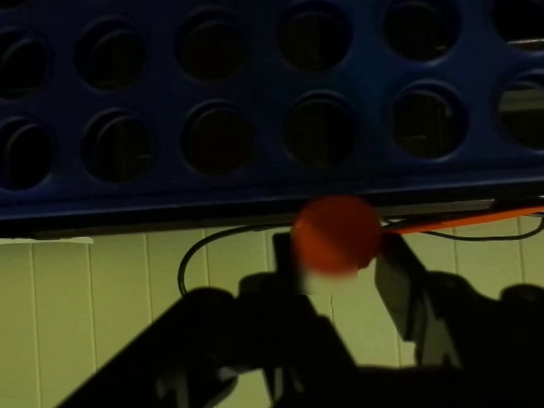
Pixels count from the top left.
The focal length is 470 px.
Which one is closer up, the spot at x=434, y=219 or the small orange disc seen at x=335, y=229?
small orange disc seen at x=335, y=229
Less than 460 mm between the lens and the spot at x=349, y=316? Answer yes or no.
No.
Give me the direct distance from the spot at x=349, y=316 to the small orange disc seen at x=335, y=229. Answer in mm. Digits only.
491
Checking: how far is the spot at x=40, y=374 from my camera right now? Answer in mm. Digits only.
644
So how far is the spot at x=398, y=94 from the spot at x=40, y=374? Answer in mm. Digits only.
671
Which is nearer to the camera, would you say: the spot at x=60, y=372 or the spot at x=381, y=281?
spot at x=381, y=281
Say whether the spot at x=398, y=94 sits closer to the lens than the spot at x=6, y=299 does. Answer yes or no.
Yes.
